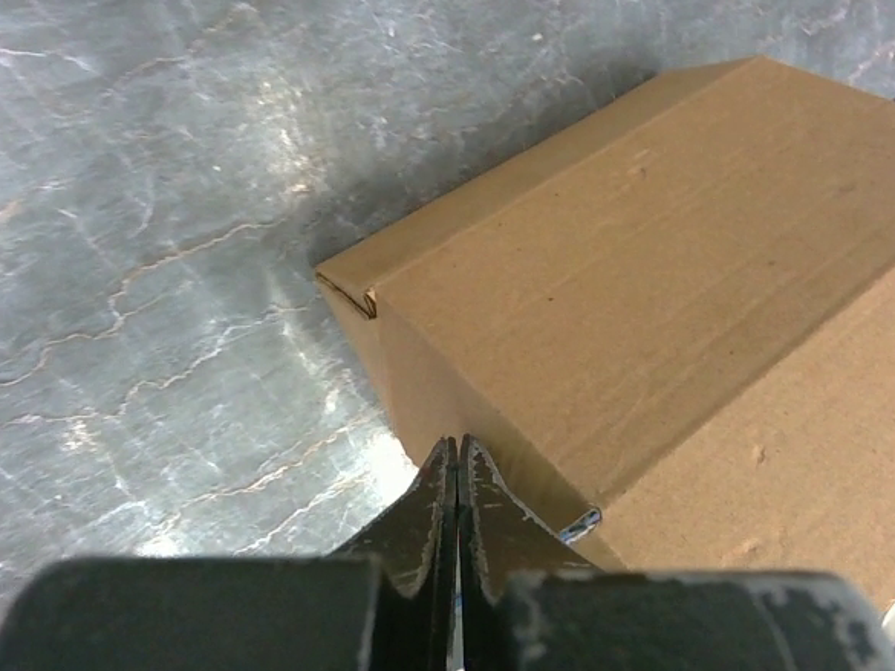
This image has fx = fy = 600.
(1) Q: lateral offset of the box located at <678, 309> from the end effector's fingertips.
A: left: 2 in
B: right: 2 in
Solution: B
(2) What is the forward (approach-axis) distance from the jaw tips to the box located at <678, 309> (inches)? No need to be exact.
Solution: 1 in
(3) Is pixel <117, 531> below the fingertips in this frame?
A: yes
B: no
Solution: A
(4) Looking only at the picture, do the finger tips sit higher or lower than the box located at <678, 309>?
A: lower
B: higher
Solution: A
